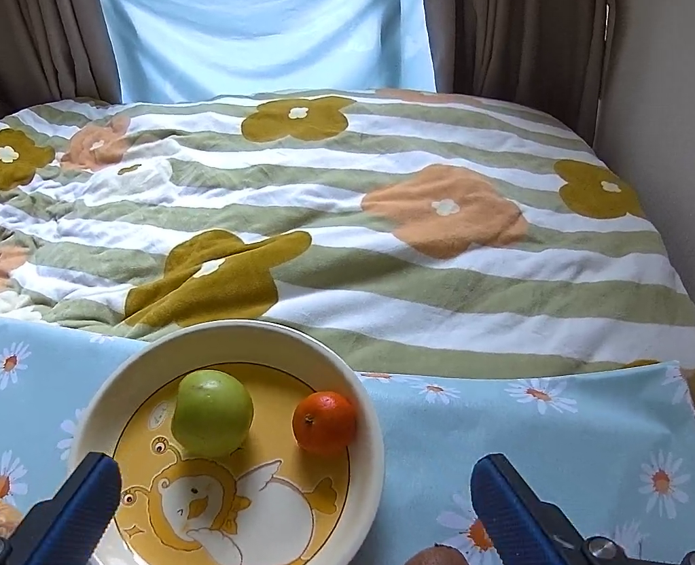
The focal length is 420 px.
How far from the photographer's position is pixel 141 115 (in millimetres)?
1028

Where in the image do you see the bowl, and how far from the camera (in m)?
(363, 529), 0.187 m

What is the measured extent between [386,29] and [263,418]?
136.4 cm

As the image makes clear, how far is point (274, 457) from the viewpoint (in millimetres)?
244

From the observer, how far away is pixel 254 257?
0.62 meters

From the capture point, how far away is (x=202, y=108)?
1.03 meters

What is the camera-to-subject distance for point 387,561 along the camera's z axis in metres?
0.20

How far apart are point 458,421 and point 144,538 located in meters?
0.22

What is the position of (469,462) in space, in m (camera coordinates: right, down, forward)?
(0.083, 0.114, 0.246)

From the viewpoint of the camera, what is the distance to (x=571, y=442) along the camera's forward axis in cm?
25.0

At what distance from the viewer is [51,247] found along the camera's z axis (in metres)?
0.73

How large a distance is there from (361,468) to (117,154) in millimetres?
1047

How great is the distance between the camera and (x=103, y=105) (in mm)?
1207

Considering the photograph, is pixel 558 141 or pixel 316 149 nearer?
pixel 316 149

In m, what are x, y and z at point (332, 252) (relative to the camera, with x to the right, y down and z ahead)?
(-0.022, -0.044, 0.616)

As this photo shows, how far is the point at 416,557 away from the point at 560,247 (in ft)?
1.96

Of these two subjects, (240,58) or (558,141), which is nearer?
(558,141)
